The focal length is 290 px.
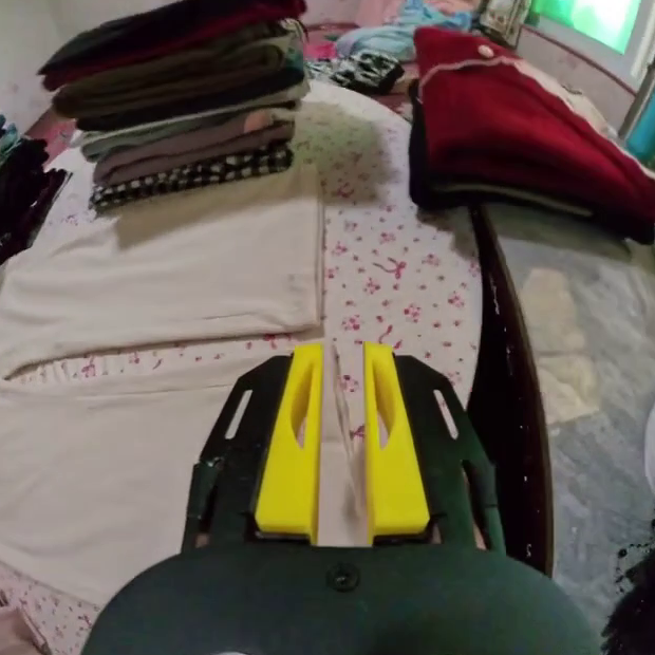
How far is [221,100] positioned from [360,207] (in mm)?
244

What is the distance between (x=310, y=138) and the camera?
44.9 cm

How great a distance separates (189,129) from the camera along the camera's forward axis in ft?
1.165

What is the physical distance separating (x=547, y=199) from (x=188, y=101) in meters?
0.463

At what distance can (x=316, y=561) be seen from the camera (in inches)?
1.73

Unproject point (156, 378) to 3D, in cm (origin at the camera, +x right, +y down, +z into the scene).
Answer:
(-17.6, 5.0, 27.4)

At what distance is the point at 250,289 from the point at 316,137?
1.049 feet

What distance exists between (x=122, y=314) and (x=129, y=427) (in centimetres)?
14.3

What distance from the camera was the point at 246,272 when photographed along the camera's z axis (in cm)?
32.3

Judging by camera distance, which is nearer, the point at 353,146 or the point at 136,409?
the point at 136,409

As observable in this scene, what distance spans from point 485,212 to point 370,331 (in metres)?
0.198

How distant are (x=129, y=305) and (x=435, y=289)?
35.8cm

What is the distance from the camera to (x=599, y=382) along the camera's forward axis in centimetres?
20.0

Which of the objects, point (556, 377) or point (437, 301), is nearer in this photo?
point (556, 377)

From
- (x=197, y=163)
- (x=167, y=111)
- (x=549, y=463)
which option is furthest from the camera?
(x=197, y=163)

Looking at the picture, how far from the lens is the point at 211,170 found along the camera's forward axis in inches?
15.71

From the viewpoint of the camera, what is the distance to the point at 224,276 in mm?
324

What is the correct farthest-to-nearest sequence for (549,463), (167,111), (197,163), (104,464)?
(197,163) → (167,111) → (104,464) → (549,463)

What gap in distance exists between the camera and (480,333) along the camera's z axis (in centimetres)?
26.9

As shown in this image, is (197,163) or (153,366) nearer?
(153,366)

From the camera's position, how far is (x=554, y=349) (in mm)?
220

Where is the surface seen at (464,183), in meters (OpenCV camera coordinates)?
(0.153, -0.166, 0.294)

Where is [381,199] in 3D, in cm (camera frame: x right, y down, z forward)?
(6.9, -16.7, 36.3)
